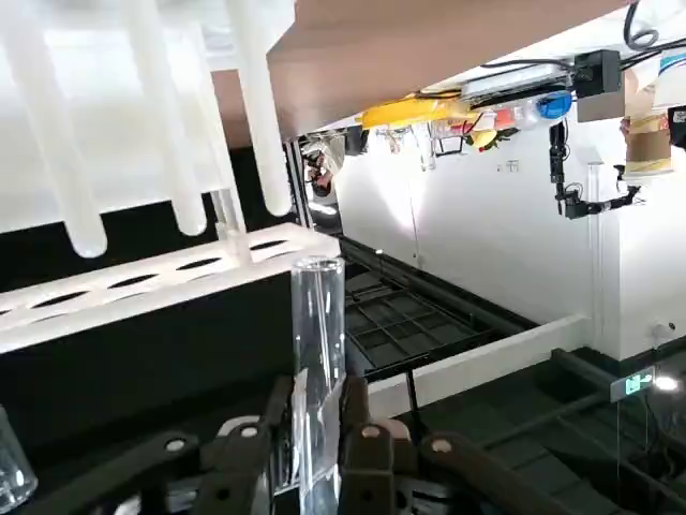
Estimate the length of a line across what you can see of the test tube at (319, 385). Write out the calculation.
Actual span ≈ 1.6 cm
Edge pixels: (295, 385), (342, 385)
Span in pixels = 342 − 295 = 47 px
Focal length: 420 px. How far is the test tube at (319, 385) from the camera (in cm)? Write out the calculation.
Depth = focal length × actual span ÷ span in pixels = 420 × 1.6 ÷ 47 = 14.3 cm
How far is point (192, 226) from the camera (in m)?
0.14
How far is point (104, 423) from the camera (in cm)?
127.9
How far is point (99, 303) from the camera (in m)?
0.15
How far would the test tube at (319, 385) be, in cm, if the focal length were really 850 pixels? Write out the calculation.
Depth = focal length × actual span ÷ span in pixels = 850 × 1.6 ÷ 47 = 28.9 cm
